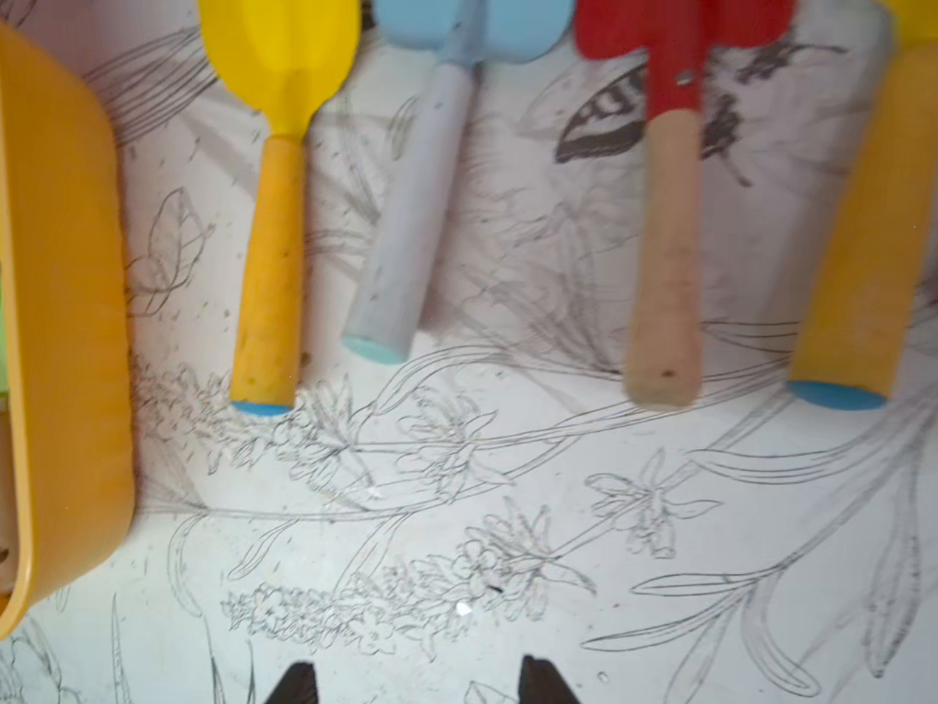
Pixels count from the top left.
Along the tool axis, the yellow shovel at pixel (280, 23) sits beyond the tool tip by 184 mm.
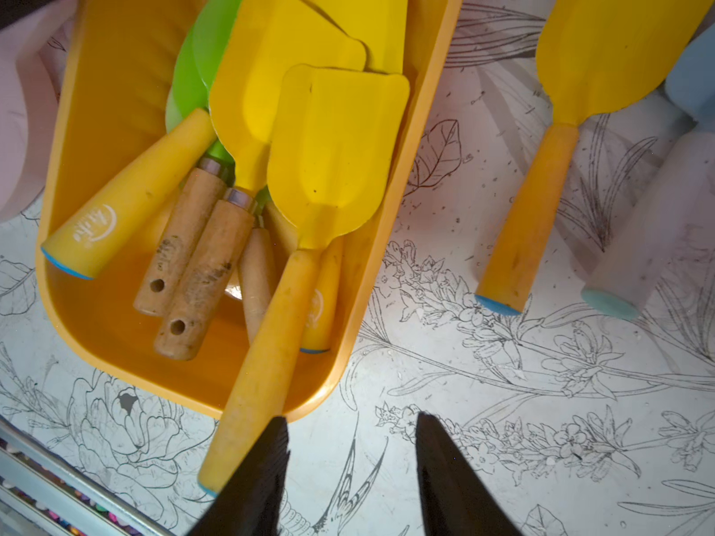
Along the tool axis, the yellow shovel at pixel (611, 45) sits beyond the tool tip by 138 mm.
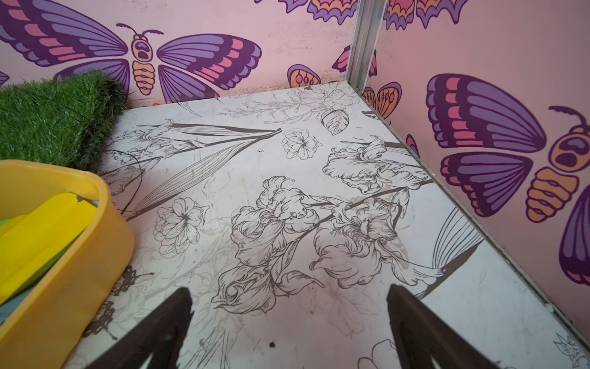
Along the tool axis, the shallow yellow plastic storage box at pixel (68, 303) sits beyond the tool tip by 27 mm.
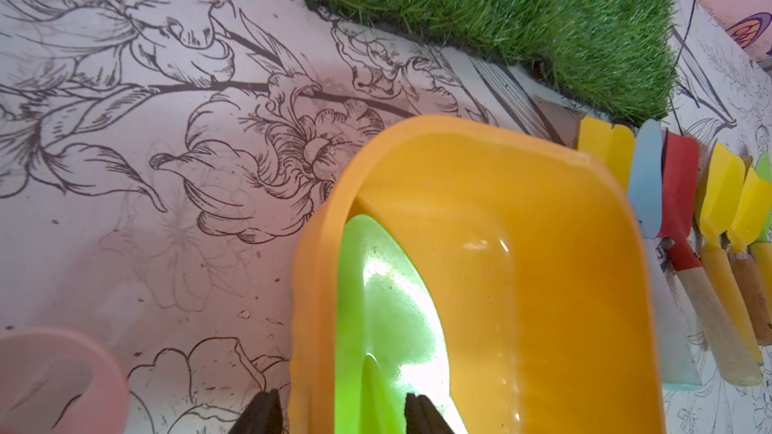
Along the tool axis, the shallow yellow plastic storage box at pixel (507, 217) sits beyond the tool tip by 93 mm.
